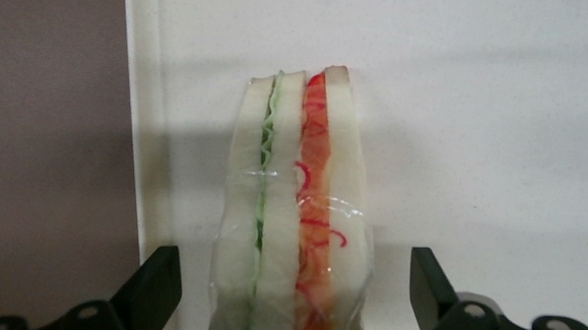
Input: how far left-right is the cream-white tray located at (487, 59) relative to the hand
Report lengths in centimeters. Format: JSON Use signs: + is right.
Output: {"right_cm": 9.0}
Input: how far do the fingers have to go forward to get to the cream-white tray
Report lengths in centimeters. Format: JSON
Output: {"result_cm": 3.9}
Input: image from the wrist: is it up or down to get on the cream-white tray
Format: JSON
Output: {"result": "up"}
Input: Say how far the tool tip is from the sandwich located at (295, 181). Report lengths in centimeters. Format: JSON
Output: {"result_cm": 3.7}
